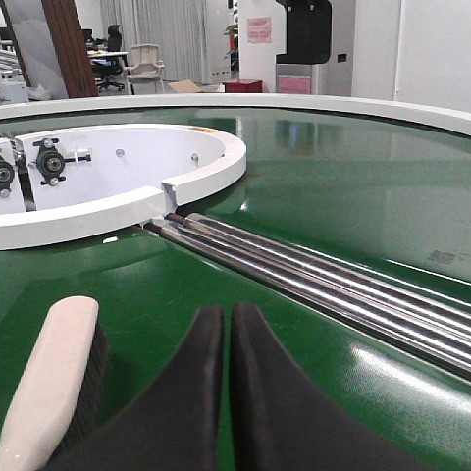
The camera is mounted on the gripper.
Straight-line range from the fingertips to the rollers located at 353,285: 15.3 in.
The straight-line distance between the gripper tips and the broom located at 44,384 is 8.2 in.
